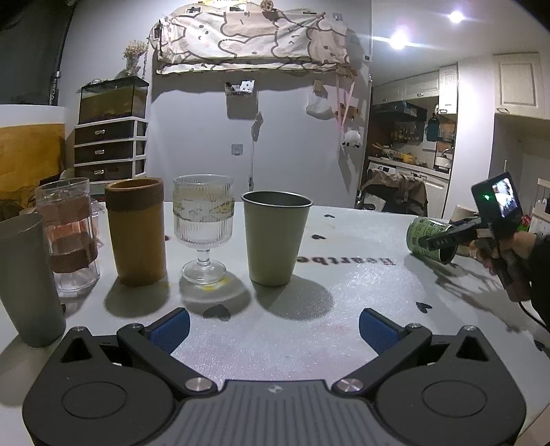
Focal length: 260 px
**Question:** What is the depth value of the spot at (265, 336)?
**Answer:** Looks like 0.231 metres.

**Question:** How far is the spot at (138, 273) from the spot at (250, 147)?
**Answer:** About 1.063 metres.

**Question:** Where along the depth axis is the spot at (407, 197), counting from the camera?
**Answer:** About 1.333 metres from the camera.

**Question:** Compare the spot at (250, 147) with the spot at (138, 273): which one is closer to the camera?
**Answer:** The spot at (138, 273), it seems.

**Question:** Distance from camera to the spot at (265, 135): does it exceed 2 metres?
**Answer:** No

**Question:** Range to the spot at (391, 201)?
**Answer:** It's about 1.337 metres away.

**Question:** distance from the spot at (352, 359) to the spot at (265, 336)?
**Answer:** That's roughly 0.084 metres.

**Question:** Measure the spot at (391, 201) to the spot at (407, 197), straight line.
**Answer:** approx 0.116 metres

